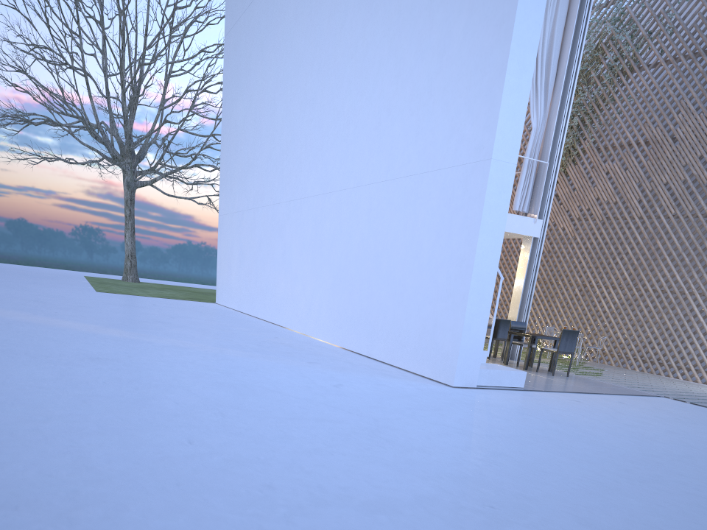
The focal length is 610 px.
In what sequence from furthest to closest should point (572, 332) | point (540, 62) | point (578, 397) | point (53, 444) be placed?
1. point (540, 62)
2. point (572, 332)
3. point (578, 397)
4. point (53, 444)

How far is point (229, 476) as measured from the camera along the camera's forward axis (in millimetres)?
1741

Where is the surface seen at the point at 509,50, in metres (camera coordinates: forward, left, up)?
(4.20, -0.90, 1.14)

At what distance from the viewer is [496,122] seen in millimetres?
4202

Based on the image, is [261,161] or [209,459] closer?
[209,459]

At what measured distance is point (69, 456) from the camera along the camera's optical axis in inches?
69.7

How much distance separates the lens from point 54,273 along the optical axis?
15950mm

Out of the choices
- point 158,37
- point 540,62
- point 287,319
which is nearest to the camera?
point 540,62

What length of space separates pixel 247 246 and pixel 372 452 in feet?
24.2

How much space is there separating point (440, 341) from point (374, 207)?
1620 mm

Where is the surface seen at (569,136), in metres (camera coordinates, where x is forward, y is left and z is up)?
(8.73, -2.69, 1.48)

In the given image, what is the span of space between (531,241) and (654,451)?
4049 millimetres

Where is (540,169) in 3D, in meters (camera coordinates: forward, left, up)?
(6.77, -1.85, 0.86)

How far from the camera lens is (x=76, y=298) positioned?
842 cm

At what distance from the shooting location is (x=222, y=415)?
2.55 metres

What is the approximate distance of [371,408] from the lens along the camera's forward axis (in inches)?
122

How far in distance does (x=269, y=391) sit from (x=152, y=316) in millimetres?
4235

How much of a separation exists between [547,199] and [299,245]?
8.61 ft

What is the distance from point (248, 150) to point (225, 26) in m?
2.51

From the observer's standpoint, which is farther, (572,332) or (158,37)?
(158,37)

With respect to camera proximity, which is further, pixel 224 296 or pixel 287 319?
pixel 224 296

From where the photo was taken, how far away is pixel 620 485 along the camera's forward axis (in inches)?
83.5

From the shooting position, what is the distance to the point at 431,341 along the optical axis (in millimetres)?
4486
